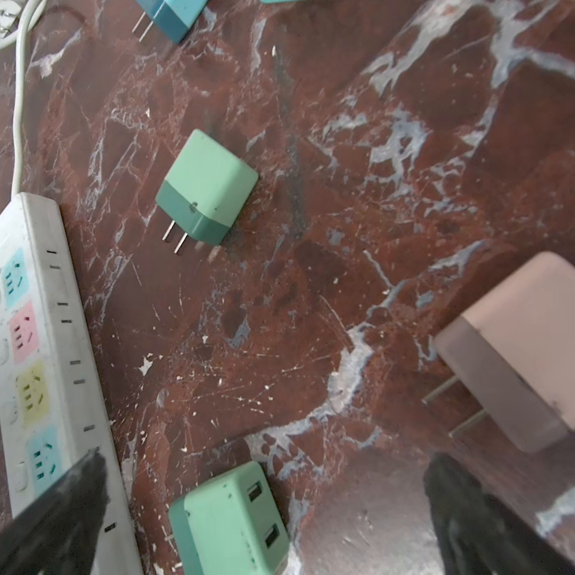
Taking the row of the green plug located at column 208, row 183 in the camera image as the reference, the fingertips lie below it.
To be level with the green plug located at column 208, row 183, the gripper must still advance 12 centimeters.
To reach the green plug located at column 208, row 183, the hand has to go left.
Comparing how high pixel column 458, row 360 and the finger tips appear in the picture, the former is higher.
